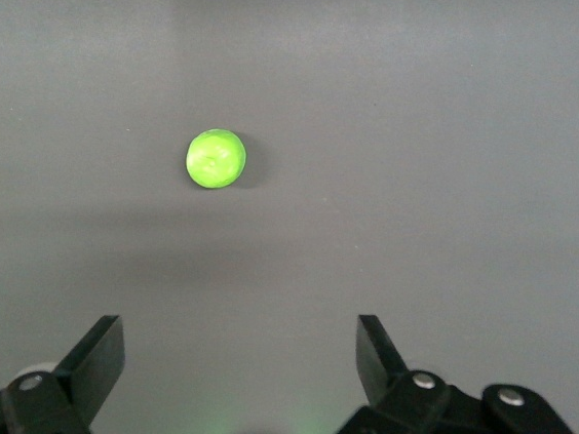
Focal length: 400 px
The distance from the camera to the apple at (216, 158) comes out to 492 mm.
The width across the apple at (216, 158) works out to 76 mm.
